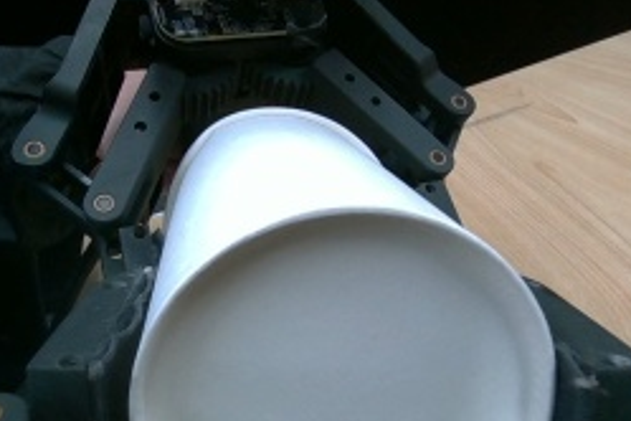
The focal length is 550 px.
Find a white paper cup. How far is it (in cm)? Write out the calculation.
Location: (340, 386)
Endpoints: (148, 315), (552, 402)
Size in pixels = sqrt((552 - 148)^2 + (402 - 315)^2) = 413 px
Actual size: about 5.5 cm
Distance = focal length * actual size / size in pixels = 550 * 5.5 / 413 = 7.3 cm
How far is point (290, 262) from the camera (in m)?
0.069
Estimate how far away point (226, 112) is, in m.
0.160
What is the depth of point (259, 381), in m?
0.073
